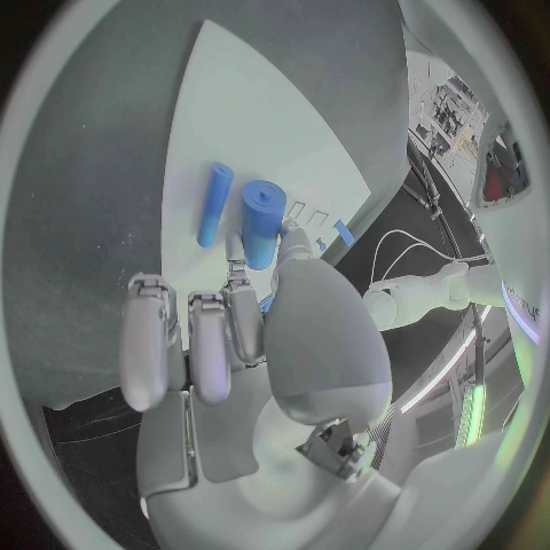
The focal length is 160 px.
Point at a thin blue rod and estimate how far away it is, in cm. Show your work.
Location: (213, 205)
Opposite edges: (203, 247), (224, 165)
Apparent span = √((224 - 203)² + (247 - 165)²) = 85 px
Actual span ≈ 5.0 cm
Depth = focal length · actual span / apparent span = 160 · 5.0 / 85 = 9.4 cm
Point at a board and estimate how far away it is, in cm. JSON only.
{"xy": [287, 115], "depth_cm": 8.4}
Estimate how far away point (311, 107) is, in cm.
8.7
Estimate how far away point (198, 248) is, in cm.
12.8
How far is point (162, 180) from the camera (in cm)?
7.4
